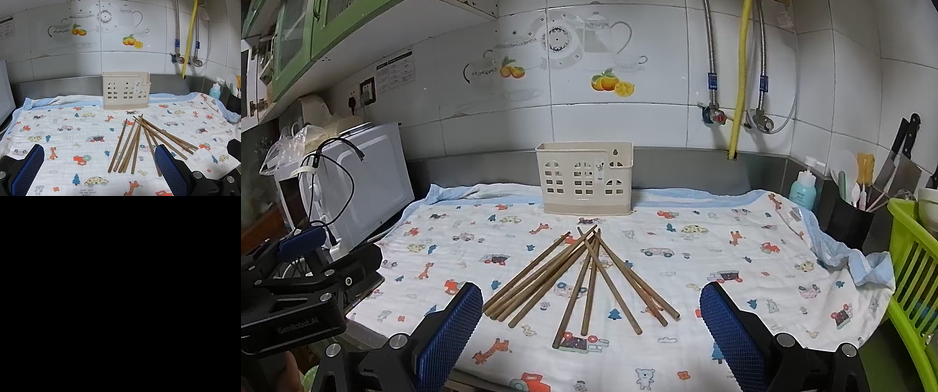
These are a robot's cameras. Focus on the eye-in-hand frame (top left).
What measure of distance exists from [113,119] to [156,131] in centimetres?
16.1

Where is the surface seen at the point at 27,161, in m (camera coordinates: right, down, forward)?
(-0.061, 0.042, 0.070)

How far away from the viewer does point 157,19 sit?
584 millimetres

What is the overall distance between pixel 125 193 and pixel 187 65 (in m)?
0.72

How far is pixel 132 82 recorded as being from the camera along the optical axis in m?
0.52

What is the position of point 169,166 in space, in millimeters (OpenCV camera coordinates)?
(38, 48, 86)

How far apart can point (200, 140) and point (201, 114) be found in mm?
198

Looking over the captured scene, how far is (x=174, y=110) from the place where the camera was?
0.57 m

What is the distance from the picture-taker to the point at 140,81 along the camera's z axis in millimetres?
528

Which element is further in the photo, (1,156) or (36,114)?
(36,114)

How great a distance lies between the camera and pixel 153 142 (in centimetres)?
38.7

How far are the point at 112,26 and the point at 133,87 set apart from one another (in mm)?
292

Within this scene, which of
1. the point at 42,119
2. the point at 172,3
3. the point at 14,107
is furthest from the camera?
the point at 172,3

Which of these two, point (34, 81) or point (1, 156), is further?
point (34, 81)

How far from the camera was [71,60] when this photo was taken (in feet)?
1.89

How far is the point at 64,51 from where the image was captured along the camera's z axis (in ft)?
1.80

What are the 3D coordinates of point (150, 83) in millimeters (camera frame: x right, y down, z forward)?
(121, -56, 549)

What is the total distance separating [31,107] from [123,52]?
496 millimetres

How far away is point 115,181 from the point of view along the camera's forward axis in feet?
0.86

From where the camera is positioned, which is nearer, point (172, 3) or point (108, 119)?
point (108, 119)

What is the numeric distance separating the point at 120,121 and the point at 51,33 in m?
0.48

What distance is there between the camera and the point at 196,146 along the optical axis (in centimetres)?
36.5

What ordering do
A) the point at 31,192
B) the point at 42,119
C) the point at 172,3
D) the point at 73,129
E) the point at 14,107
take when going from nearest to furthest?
the point at 31,192 → the point at 73,129 → the point at 42,119 → the point at 14,107 → the point at 172,3
